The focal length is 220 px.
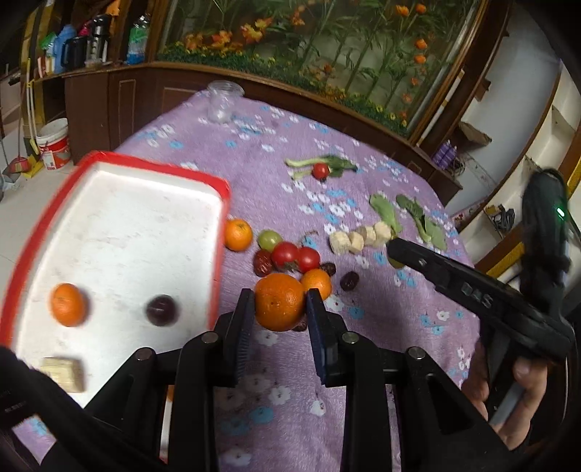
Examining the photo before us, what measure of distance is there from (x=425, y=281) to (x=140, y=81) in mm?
1576

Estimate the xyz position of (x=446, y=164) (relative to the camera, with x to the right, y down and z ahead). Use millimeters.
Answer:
(1231, -540, 1243)

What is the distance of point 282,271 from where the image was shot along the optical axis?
0.238 m

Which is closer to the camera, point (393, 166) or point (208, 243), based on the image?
point (208, 243)

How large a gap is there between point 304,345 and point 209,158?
1.019 ft

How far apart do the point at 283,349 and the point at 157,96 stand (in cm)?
146.7

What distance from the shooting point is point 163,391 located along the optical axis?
61 mm

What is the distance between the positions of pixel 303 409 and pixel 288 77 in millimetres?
1414

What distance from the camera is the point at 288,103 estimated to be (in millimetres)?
1124

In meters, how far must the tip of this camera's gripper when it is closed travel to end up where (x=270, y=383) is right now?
0.100

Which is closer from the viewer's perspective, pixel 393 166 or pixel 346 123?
pixel 393 166

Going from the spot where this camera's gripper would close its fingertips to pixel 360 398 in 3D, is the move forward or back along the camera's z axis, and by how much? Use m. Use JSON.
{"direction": "back", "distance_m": 0.081}

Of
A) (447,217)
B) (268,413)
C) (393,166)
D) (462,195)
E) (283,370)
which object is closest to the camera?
(268,413)

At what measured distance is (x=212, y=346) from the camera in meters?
0.074

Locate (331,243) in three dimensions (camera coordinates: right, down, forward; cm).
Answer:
(7.0, 0.7, 29.4)

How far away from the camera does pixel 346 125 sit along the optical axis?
4.016ft

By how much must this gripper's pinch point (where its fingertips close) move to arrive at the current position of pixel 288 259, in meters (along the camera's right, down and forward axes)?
(0.009, -0.014, 0.090)

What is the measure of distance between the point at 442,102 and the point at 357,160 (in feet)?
4.045

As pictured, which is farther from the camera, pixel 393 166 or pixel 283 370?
pixel 393 166

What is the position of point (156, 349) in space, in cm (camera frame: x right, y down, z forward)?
(-10.2, 9.2, 14.9)

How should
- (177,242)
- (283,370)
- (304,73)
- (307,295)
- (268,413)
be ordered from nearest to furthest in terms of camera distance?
(307,295) → (268,413) → (283,370) → (177,242) → (304,73)

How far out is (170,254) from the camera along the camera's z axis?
20.9 centimetres

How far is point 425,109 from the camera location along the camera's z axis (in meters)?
1.120

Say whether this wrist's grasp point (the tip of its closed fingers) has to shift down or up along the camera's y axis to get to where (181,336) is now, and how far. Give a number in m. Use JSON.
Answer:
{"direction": "down", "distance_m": 0.049}

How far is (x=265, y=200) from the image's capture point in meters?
0.316

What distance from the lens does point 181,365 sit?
62 millimetres

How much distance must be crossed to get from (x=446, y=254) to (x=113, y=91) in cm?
167.8
